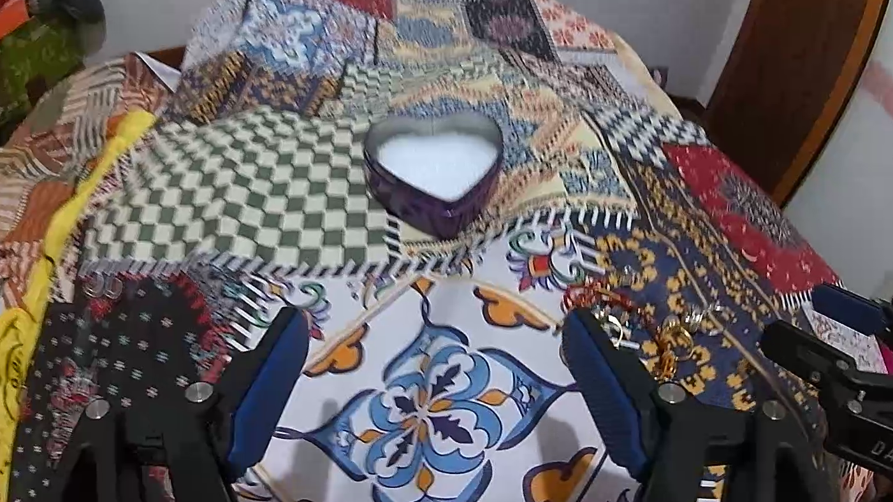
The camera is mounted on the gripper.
Operator: Across, is the heart-shaped purple jewelry box bigger than 5 cm? Answer in JSON.
Robot: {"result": true}
